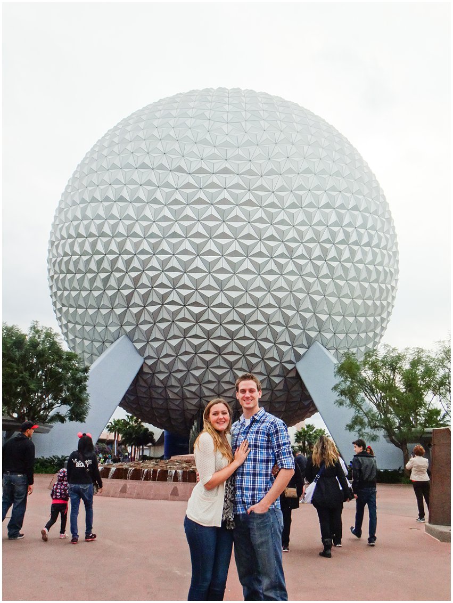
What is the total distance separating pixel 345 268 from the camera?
23.7 m

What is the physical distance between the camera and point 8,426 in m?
26.4

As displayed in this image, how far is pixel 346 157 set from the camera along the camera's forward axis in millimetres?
25625

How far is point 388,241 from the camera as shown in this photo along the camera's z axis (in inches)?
1023

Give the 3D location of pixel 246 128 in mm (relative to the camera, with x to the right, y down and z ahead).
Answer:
(869, -7648, 24219)

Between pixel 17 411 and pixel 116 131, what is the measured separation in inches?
531

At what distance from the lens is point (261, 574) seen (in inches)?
144

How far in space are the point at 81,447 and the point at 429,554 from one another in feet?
15.6

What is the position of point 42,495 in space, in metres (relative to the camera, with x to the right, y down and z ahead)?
(-4.51, 4.75, 13.47)

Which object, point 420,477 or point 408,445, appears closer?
point 420,477

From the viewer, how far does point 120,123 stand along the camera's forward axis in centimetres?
2678

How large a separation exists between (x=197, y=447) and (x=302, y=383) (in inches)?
851

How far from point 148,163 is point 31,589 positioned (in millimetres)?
20309

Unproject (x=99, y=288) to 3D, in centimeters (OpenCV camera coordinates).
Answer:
(-548, -56, 2366)

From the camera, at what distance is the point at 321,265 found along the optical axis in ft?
76.0

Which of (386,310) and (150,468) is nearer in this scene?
(150,468)

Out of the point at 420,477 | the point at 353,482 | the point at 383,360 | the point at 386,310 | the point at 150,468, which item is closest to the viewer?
the point at 353,482

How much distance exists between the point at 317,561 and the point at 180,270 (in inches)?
659

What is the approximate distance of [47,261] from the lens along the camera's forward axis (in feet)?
88.6

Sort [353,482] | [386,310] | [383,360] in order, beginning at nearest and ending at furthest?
[353,482], [383,360], [386,310]

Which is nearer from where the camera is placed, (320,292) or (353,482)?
(353,482)

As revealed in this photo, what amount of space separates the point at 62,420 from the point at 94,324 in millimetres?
5064

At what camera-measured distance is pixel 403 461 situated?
21594 mm
